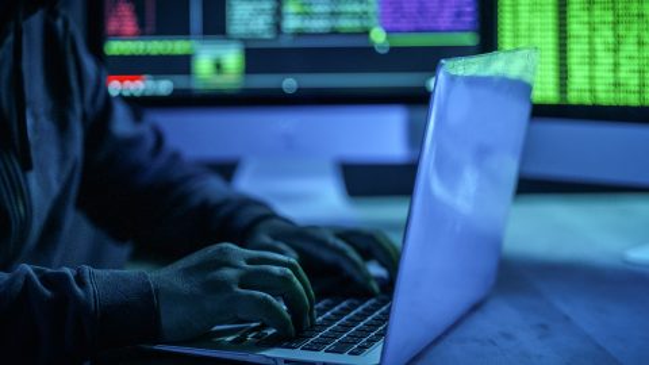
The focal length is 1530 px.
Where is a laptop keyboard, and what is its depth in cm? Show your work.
Pixel: (340, 327)
Edges: (248, 338), (388, 314)
Apparent size = sqrt((388 - 248)^2 + (338 - 314)^2) = 142 px
Real size ≈ 15.0 cm
Depth = focal length * real size / apparent size = 1530 * 15.0 / 142 = 161.6 cm
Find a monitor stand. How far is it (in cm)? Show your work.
Pixel: (298, 188)
Edges: (237, 169), (352, 207)
Apparent size = sqrt((352 - 237)^2 + (207 - 169)^2) = 121 px
Real size ≈ 19.9 cm
Depth = focal length * real size / apparent size = 1530 * 19.9 / 121 = 251.6 cm
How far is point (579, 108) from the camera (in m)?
2.065
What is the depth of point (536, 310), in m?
1.775
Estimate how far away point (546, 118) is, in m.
2.120
